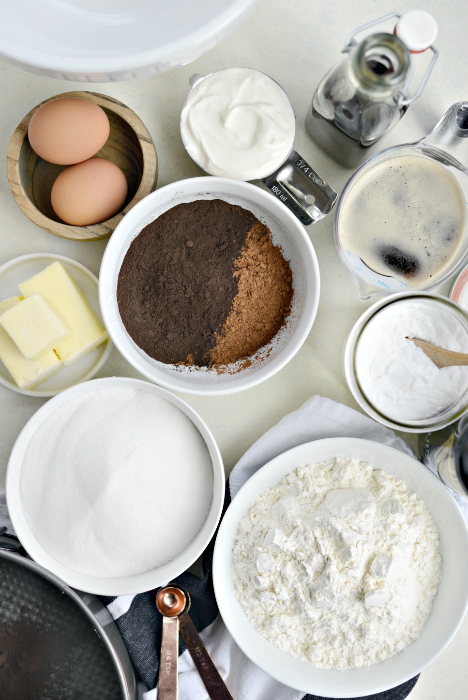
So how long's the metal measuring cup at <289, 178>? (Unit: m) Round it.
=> It's 0.14 m long.
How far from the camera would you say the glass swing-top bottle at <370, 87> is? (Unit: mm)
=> Roughly 466 mm.
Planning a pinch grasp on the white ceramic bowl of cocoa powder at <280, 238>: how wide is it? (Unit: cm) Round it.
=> About 15 cm.
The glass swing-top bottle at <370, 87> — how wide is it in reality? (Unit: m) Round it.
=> 0.05 m or so.
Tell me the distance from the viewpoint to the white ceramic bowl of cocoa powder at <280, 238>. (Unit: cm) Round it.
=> That's 54 cm.
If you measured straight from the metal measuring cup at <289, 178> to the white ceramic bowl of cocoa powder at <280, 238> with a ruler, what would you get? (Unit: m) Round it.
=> Approximately 0.04 m.
